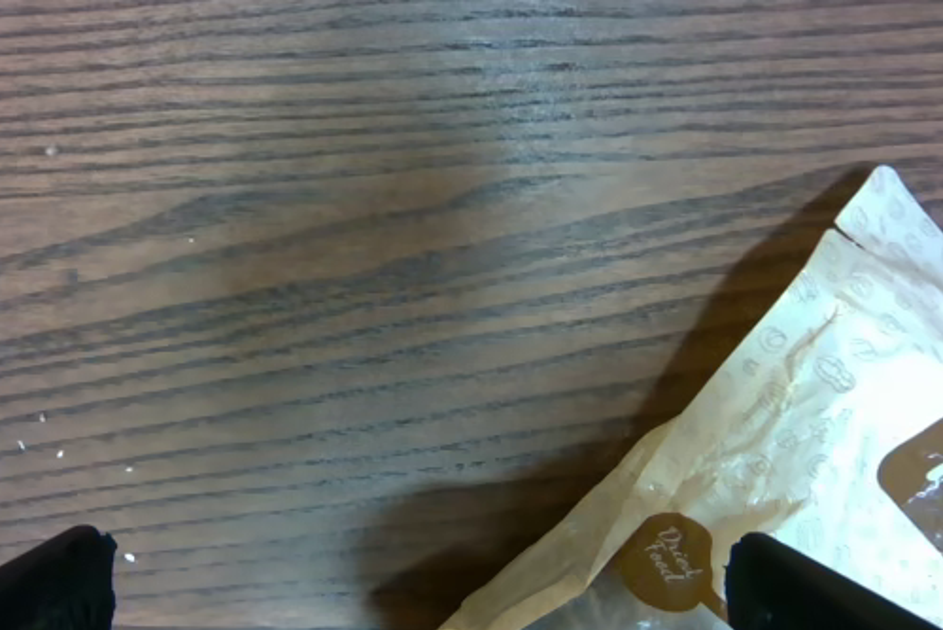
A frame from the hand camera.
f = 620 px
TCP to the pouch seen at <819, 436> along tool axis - 4 cm
